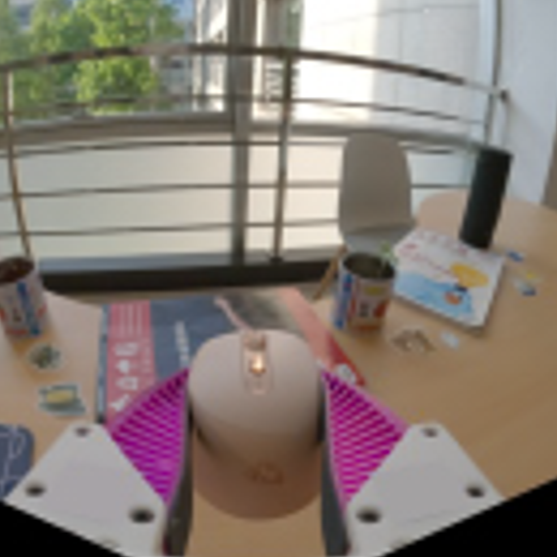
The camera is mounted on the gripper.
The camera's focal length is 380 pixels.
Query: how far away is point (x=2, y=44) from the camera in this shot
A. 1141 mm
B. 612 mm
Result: A
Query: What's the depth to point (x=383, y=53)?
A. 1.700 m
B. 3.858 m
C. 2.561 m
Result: C
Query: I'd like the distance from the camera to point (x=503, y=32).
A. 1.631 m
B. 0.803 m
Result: A
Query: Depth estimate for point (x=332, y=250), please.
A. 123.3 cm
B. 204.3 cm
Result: B
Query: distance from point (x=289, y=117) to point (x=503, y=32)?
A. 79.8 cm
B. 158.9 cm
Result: B
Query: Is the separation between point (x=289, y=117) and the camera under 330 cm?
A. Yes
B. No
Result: A
